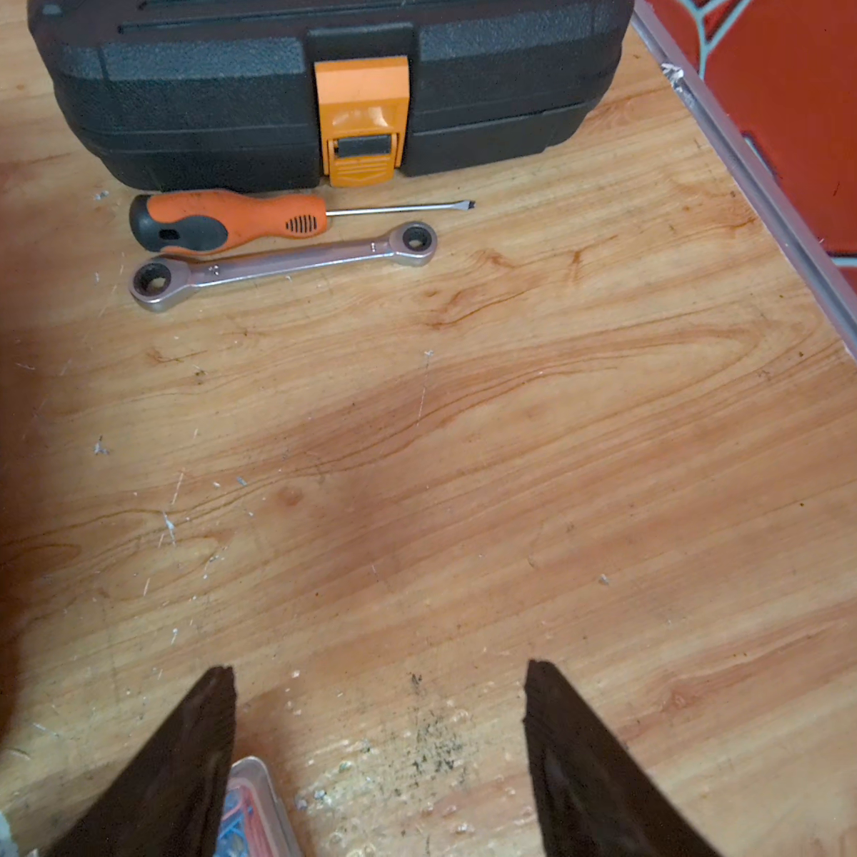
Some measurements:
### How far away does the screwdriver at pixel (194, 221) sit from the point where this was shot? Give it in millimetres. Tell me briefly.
Close to 205 millimetres.

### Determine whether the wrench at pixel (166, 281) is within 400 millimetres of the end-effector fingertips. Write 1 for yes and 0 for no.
1

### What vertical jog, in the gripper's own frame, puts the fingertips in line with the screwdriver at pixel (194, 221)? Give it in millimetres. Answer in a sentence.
It's 67 millimetres up.

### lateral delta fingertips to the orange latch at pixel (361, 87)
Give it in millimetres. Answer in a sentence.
My estimate is 10 millimetres to the left.

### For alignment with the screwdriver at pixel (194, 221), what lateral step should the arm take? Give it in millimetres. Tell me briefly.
Close to 83 millimetres to the left.

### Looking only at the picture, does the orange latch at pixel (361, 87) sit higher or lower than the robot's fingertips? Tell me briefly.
The orange latch at pixel (361, 87) is higher in the picture.

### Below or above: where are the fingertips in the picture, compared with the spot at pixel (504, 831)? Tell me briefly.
The fingertips appear above the spot at pixel (504, 831) in the picture.

